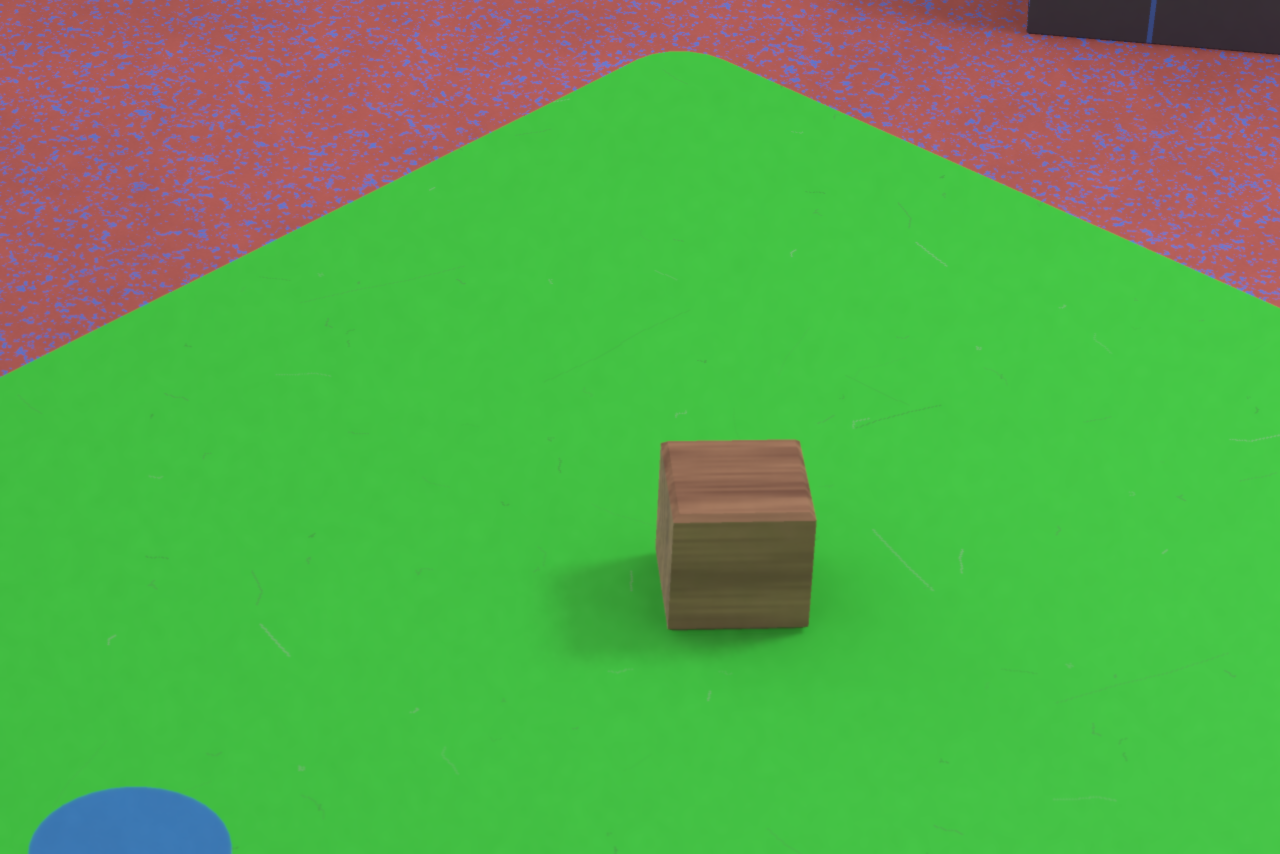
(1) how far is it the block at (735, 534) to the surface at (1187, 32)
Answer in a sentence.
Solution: Between the block at (735, 534) and the surface at (1187, 32), the distance is 0.327 metres.
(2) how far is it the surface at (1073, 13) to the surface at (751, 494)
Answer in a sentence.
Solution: Between the surface at (1073, 13) and the surface at (751, 494), the distance is 0.308 metres.
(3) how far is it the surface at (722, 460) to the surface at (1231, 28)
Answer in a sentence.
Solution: Between the surface at (722, 460) and the surface at (1231, 28), the distance is 0.313 metres.
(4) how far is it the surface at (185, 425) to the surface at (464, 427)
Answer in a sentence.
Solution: Between the surface at (185, 425) and the surface at (464, 427), the distance is 0.068 metres.
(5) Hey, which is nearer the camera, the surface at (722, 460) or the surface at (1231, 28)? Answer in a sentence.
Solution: Between the surface at (722, 460) and the surface at (1231, 28), the one closer to the camera is the surface at (722, 460).
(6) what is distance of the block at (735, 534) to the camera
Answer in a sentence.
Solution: By my estimate, the block at (735, 534) is 0.888 metres from the camera.
